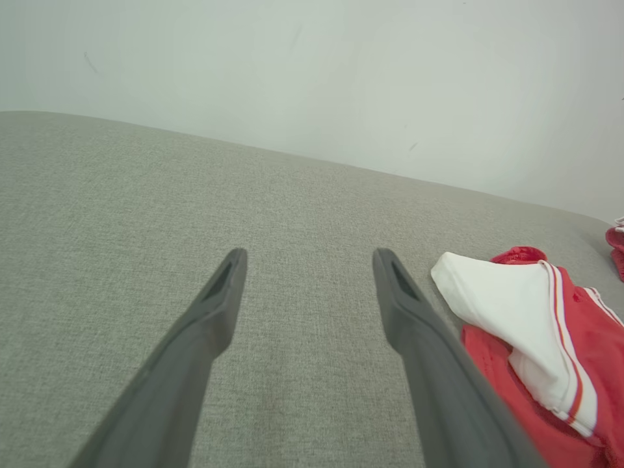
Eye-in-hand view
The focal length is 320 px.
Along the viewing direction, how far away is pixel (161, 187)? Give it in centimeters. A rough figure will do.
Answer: approximately 28 cm
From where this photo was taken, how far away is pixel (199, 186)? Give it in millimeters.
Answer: approximately 289 mm
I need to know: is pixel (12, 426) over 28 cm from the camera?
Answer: no
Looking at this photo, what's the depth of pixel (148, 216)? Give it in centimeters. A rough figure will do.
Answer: approximately 24 cm
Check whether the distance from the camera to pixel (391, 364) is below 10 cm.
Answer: no
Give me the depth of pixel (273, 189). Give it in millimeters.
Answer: approximately 316 mm
